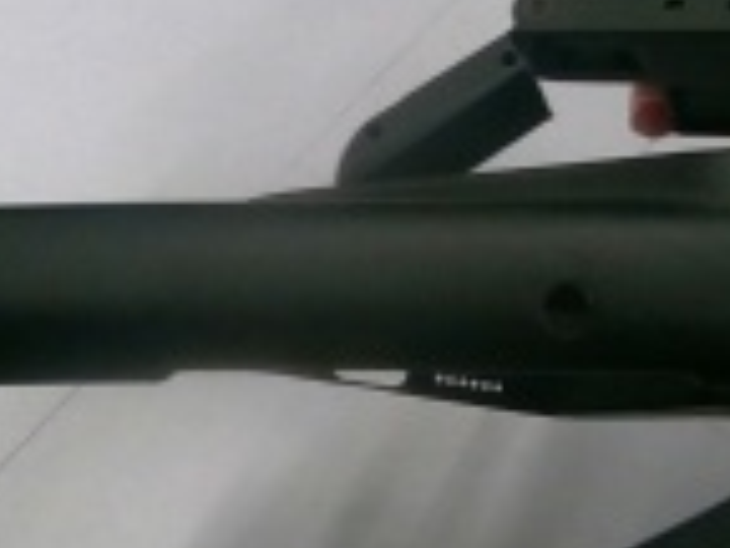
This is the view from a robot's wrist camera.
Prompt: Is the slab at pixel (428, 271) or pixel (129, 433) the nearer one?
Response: slab at pixel (428, 271)

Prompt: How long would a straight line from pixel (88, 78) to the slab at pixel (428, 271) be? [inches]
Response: 11.5

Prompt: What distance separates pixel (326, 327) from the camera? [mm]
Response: 79

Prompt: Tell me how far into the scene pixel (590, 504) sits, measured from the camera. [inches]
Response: 11.8

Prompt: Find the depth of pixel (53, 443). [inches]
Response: 10.3

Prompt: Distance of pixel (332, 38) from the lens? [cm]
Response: 40.0

